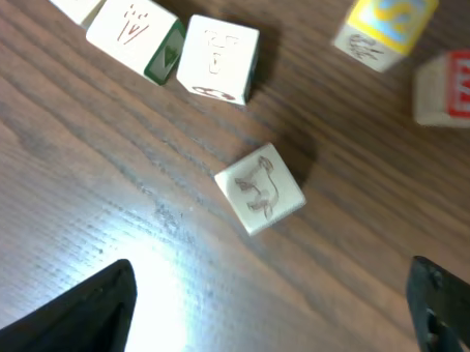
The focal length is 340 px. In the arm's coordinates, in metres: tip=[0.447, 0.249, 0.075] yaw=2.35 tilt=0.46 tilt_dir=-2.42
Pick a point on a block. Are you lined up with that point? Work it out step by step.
Block: pixel (258, 184)
Going straight down, the gripper lands at: (260, 235)
Gap right in the image ≈ -0.002 m
Gap up in the image ≈ 0.028 m
Image right, in the arm's axes = (cos(yaw), sin(yaw)) = (cos(2.35), sin(2.35)) = (-0.703, 0.711)
Image up, in the arm's axes = (-sin(yaw), cos(yaw)) = (-0.711, -0.703)
Move = gap right × image right + gap up × image up = -0.002 × (-0.703, 0.711) + 0.028 × (-0.711, -0.703) = (-0.019, -0.021) m
New position = tip + move = (0.447, 0.249) + (-0.019, -0.021) = (0.428, 0.228) m
Length of the move = √((-0.019)² + (-0.021)²) = 0.028 m
Lined up (within 0.02 m)? 0.028 ≥ 0.02, so no
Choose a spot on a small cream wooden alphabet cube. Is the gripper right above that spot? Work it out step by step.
Small cream wooden alphabet cube: pixel (136, 31)
Going straight down, the gripper lands at: (260, 235)
Gap right in the image ≈ -0.056 m
Gap up in the image ≈ 0.093 m
Image right, in the arm's axes = (cos(yaw), sin(yaw)) = (cos(2.35), sin(2.35)) = (-0.703, 0.711)
Image up, in the arm's axes = (-sin(yaw), cos(yaw)) = (-0.711, -0.703)
Move = gap right × image right + gap up × image up = -0.056 × (-0.703, 0.711) + 0.093 × (-0.711, -0.703) = (-0.027, -0.105) m
New position = tip + move = (0.447, 0.249) + (-0.027, -0.105) = (0.420, 0.144) m
Length of the move = √((-0.027)² + (-0.105)²) = 0.108 m
Lined up (within 0.02 m)? 0.108 ≥ 0.02, so no
